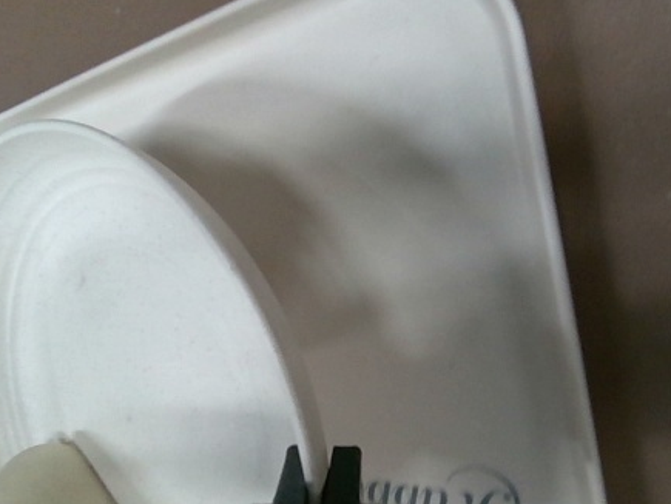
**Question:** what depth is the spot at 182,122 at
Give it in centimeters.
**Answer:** 23.0 cm or so.

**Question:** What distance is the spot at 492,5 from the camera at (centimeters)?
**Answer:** Estimated at 15.6 cm.

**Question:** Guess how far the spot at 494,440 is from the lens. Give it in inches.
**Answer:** It's 7.4 in away.

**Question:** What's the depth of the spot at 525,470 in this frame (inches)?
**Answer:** Looks like 7.3 in.

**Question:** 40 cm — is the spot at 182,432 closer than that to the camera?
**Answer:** yes

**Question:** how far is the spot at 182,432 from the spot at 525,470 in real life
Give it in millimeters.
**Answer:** Looks like 111 mm.

